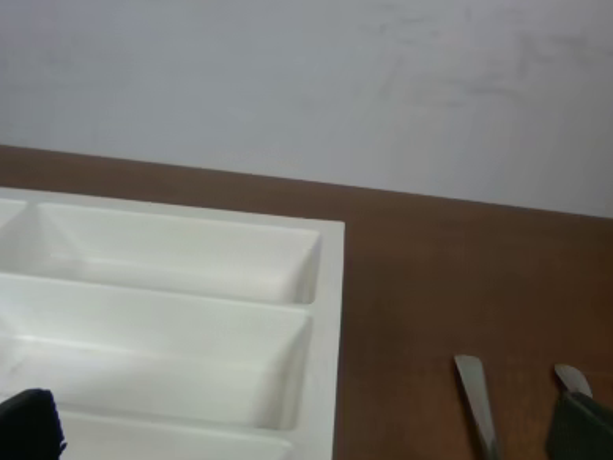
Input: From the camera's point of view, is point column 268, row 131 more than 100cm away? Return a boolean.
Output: false
